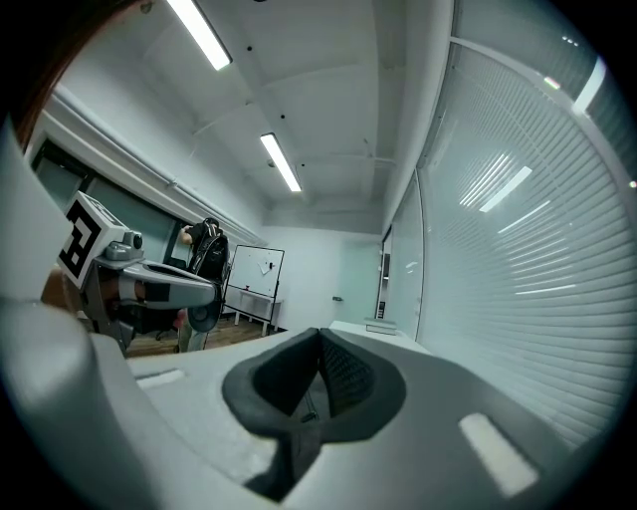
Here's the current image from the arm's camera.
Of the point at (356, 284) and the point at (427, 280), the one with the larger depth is the point at (356, 284).
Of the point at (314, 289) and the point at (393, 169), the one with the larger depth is the point at (314, 289).
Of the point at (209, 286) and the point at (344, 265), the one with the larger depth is the point at (344, 265).
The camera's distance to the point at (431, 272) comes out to 0.86 meters.
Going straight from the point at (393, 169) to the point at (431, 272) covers 2.21 meters.
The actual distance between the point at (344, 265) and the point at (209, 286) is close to 3.22 meters.
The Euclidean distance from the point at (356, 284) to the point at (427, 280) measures 2.26 meters.
